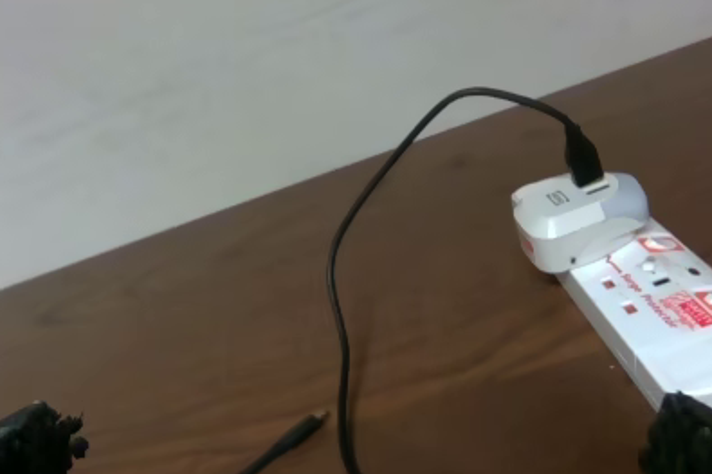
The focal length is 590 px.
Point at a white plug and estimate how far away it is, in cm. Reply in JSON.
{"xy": [579, 222], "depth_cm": 33.0}
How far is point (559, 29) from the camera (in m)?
0.579
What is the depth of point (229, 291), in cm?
49.6
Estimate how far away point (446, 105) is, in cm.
60.1
